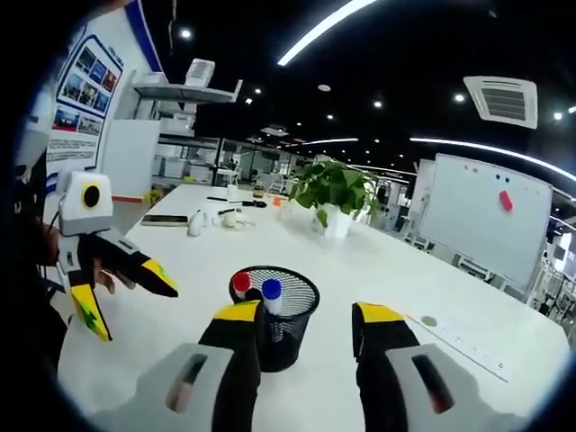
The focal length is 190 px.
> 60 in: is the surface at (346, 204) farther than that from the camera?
No.
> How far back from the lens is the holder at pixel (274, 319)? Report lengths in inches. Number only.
5.4
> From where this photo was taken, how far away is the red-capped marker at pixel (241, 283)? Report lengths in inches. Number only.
5.4
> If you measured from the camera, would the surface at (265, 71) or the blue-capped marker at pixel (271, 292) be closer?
blue-capped marker at pixel (271, 292)
